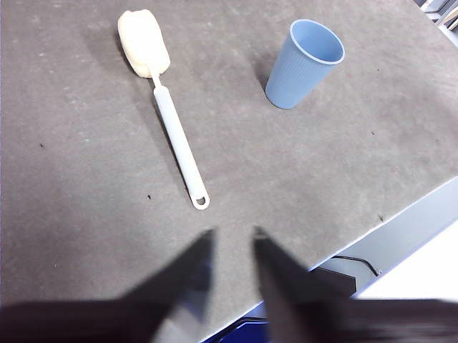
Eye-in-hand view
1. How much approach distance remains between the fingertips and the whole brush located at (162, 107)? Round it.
29 centimeters.
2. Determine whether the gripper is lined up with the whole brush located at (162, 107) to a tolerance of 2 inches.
No.
